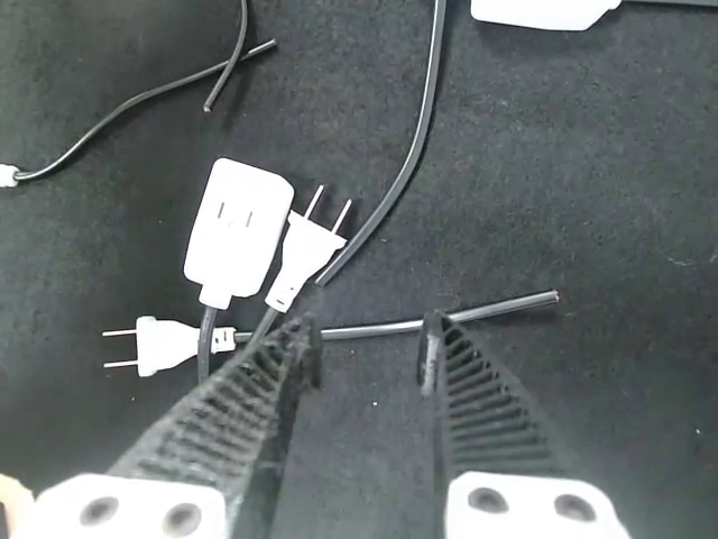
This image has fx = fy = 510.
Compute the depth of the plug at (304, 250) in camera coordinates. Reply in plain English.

The z-distance from the camera to the plug at (304, 250) is 19.9 cm.

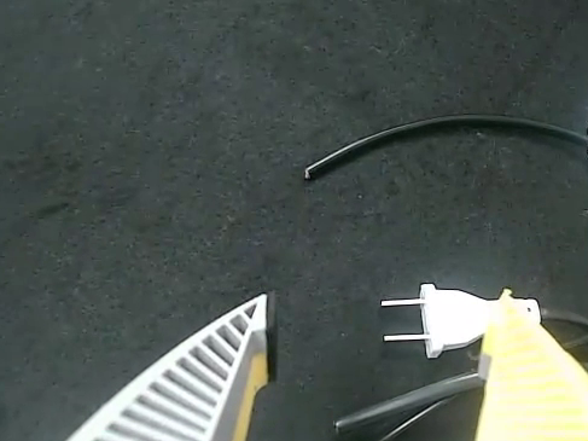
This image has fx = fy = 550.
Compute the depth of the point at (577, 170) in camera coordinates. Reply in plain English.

The z-distance from the camera to the point at (577, 170) is 23.0 cm.

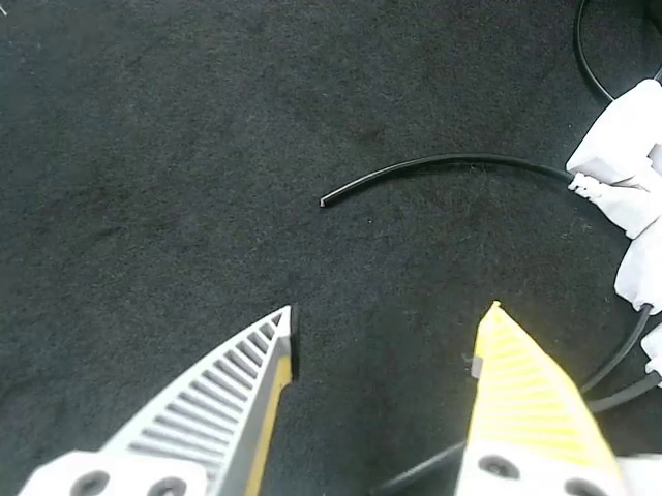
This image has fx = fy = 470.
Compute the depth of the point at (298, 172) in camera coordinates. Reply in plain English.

The z-distance from the camera to the point at (298, 172) is 22.2 cm.

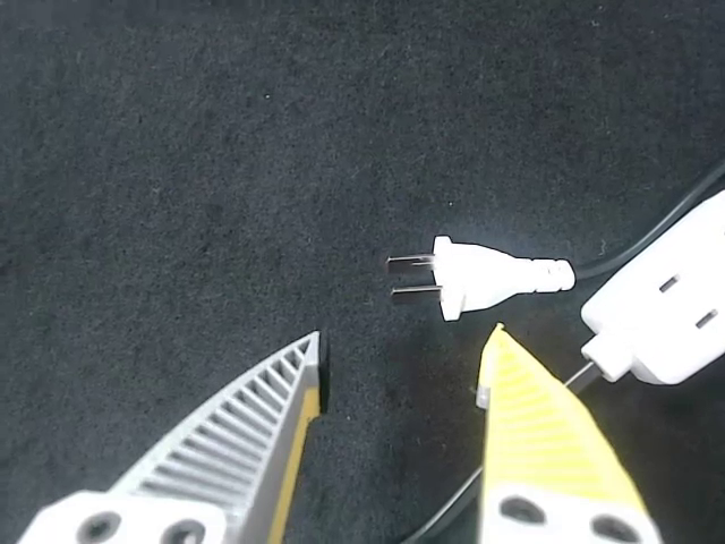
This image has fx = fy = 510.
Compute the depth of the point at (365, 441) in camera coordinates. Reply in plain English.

The z-distance from the camera to the point at (365, 441) is 15.3 cm.

